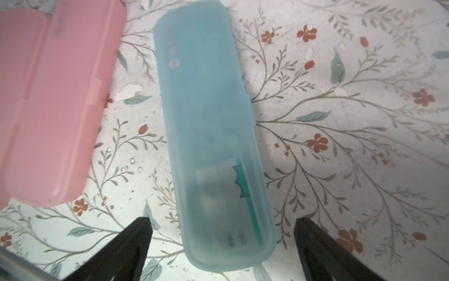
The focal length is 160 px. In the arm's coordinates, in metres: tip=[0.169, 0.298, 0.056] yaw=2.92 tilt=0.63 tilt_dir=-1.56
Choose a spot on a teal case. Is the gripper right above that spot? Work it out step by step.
Teal case: pixel (197, 26)
Going straight down, the gripper lands at: (232, 207)
Gap right in the picture ≈ -0.037 m
Gap up in the picture ≈ 0.171 m
Picture right, in the arm's axes = (cos(yaw), sin(yaw)) = (cos(2.92), sin(2.92)) = (-0.976, 0.220)
Picture up, in the arm's axes = (-sin(yaw), cos(yaw)) = (-0.220, -0.976)
Move = gap right × picture right + gap up × picture up = -0.037 × (-0.976, 0.220) + 0.171 × (-0.220, -0.976) = (-0.002, -0.175) m
Goal = tip + move = (0.169, 0.298) + (-0.002, -0.175) = (0.167, 0.123) m
Distance to move = √((-0.002)² + (-0.175)²) = 0.175 m
Lined up (within 0.02 m)? 0.175 ≥ 0.02, so no
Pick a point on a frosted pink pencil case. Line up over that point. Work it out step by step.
Frosted pink pencil case: pixel (59, 56)
Going straight down, the gripper lands at: (232, 207)
Gap right in the picture ≈ -0.185 m
Gap up in the picture ≈ 0.143 m
Picture right, in the arm's axes = (cos(yaw), sin(yaw)) = (cos(2.92), sin(2.92)) = (-0.976, 0.220)
Picture up, in the arm's axes = (-sin(yaw), cos(yaw)) = (-0.220, -0.976)
Move = gap right × picture right + gap up × picture up = -0.185 × (-0.976, 0.220) + 0.143 × (-0.220, -0.976) = (0.149, -0.180) m
Goal = tip + move = (0.169, 0.298) + (0.149, -0.180) = (0.318, 0.118) m
Distance to move = √(0.149² + (-0.180)²) = 0.234 m
Lined up already (within 0.02 m)? 0.234 ≥ 0.02, so no
